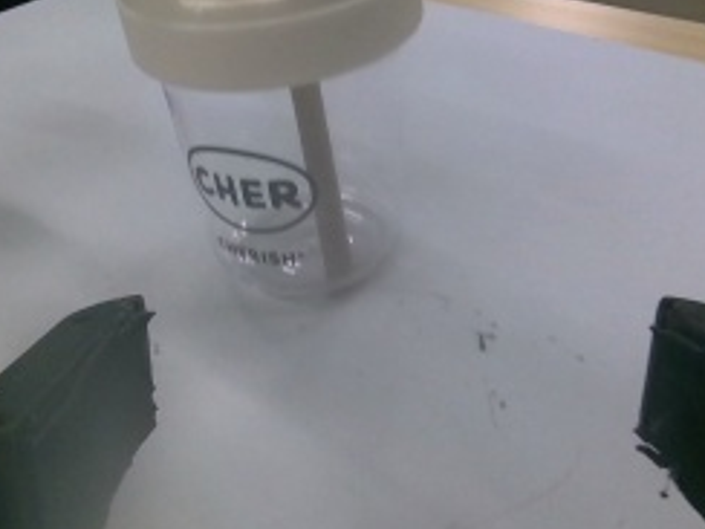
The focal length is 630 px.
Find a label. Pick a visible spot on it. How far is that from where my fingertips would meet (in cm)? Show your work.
Where the fingertips would meet: pixel (389, 325), depth ≈ 11.2 cm
Label: pixel (258, 192), depth ≈ 18.1 cm
Ahead = object depth − fingertip depth = 18.1 − 11.2 = 6.9 cm
Right of the fingertips ≈ -3.2 cm
Down from the fingertips ≈ -3.4 cm
Total distance = √(ahead² + right² + down²) = √(6.9² + (-3.2)² + (-3.4)²) = 8.3 cm
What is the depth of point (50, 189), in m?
0.289
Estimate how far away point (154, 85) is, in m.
0.357
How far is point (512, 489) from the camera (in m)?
0.163
